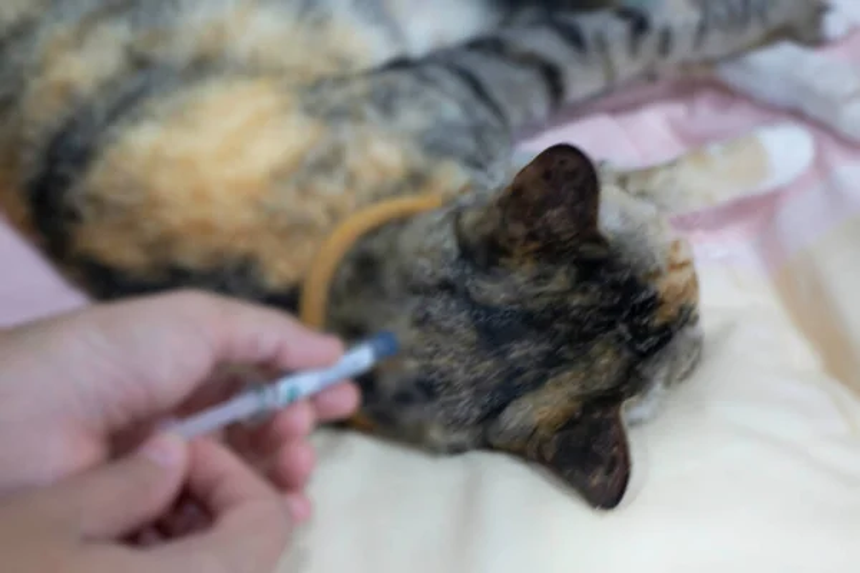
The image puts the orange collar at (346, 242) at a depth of 47.9 cm.
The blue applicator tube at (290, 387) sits 41.8 cm from the camera.
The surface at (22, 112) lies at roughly 52.7 cm from the camera.
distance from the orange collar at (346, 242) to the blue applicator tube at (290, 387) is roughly 7.5 cm
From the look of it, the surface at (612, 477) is 41.9 cm from the camera.
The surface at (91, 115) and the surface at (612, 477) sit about 22.7 cm from each other.
